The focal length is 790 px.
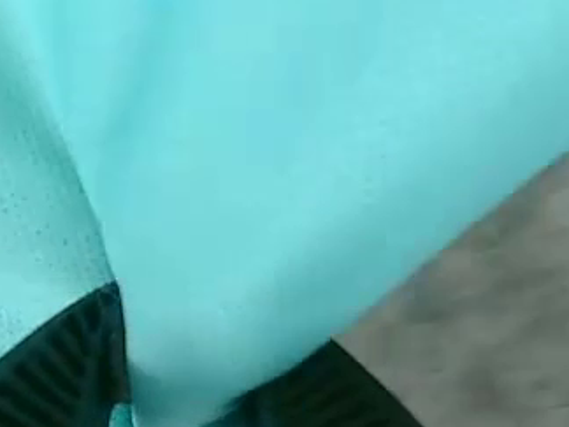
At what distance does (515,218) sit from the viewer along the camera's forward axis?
0.150 metres

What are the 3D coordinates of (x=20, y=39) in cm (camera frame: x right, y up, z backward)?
(-4.5, 2.9, -13.0)

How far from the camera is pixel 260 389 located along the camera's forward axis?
0.355 ft

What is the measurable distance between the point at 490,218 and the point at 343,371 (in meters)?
0.056

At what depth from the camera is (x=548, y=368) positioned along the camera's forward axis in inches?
6.60

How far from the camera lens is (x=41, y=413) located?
0.096 metres

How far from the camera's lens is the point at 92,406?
10.1 cm

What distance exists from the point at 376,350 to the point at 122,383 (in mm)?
68

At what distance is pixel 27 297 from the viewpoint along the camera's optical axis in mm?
150

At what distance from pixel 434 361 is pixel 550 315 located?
0.025 metres

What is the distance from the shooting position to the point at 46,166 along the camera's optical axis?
0.139 m

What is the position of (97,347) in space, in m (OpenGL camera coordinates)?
(-0.026, -0.019, -0.111)

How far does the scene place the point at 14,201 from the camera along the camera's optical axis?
0.465 feet

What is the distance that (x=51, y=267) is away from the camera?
0.478 feet

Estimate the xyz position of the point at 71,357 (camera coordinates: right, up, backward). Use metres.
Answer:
(-0.029, -0.020, -0.107)
